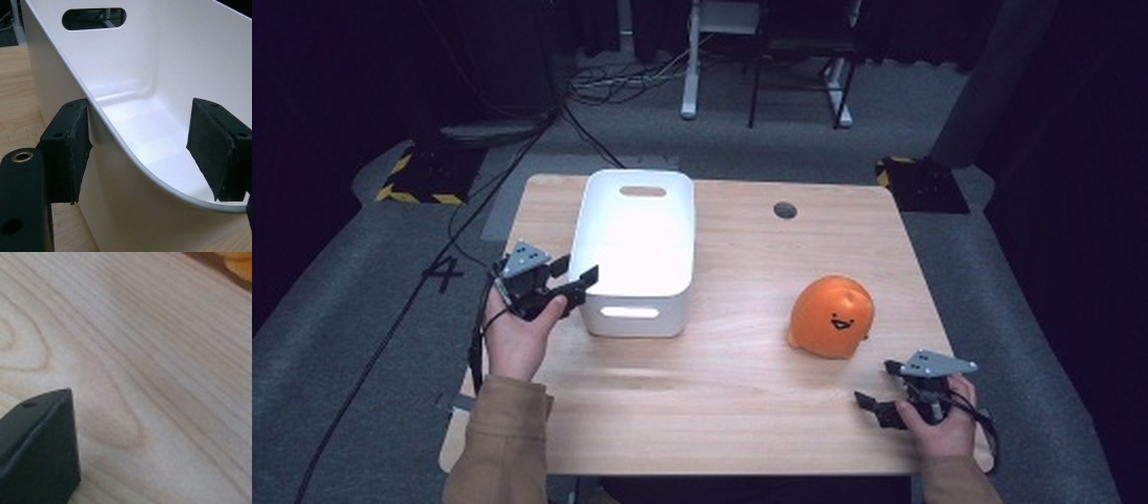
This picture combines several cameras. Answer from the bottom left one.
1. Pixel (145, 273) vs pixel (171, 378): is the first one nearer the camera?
no
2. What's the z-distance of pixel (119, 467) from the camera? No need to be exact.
11 cm
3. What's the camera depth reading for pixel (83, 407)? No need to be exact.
12 cm
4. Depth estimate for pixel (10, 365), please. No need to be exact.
13 cm
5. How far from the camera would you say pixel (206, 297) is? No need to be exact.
13 cm
